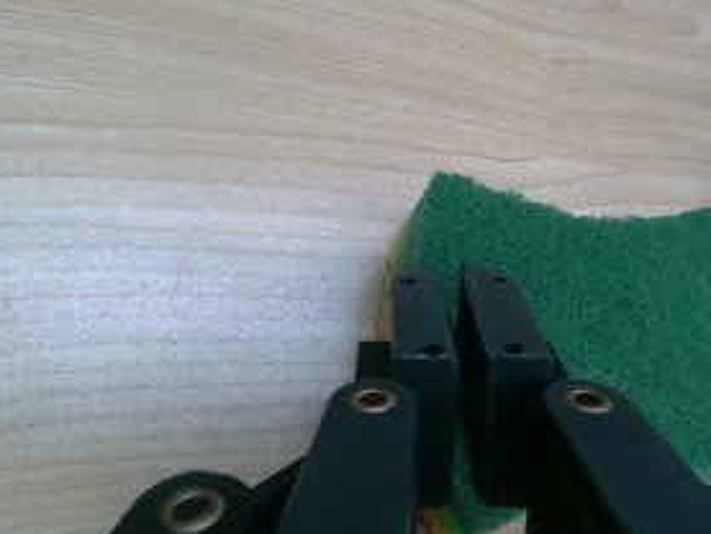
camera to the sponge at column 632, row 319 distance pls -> 12 centimetres
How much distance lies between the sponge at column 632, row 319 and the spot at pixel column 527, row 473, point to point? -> 6 centimetres
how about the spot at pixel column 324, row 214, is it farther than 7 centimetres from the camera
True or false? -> true
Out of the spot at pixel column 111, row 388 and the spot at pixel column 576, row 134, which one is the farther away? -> the spot at pixel column 576, row 134
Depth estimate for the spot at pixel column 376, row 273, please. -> 14 centimetres
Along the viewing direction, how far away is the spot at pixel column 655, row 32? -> 23 centimetres
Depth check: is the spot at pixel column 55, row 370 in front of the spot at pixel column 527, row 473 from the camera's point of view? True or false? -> false
